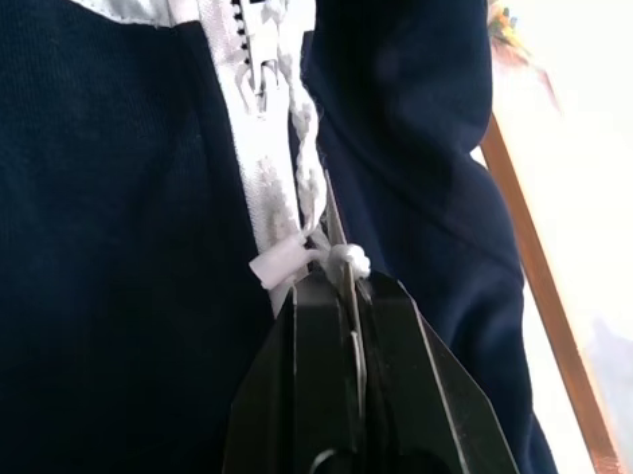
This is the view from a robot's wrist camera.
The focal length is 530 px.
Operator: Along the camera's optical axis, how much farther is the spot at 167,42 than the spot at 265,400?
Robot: 0.037 meters
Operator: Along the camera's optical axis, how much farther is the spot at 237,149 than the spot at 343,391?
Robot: 0.031 meters
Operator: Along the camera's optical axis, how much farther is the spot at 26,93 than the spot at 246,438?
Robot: 0.030 meters
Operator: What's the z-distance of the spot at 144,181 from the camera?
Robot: 0.100 meters
